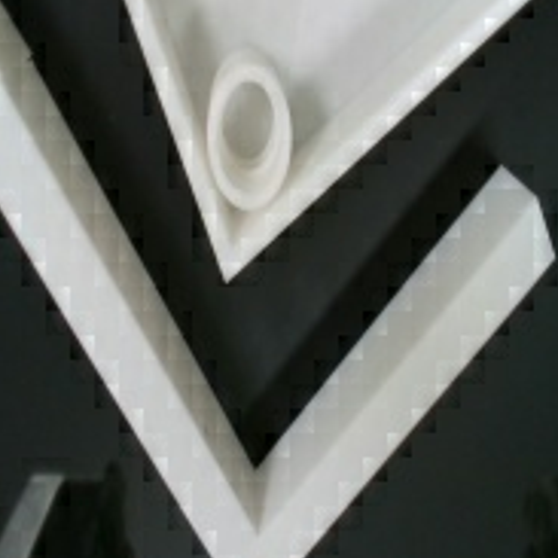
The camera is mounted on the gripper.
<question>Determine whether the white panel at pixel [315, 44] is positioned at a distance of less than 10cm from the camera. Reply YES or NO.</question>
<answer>NO</answer>
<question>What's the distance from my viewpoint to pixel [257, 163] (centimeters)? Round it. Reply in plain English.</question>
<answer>Estimated at 20cm.</answer>
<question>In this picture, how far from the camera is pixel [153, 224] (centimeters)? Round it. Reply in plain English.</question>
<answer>I'd estimate 22cm.</answer>
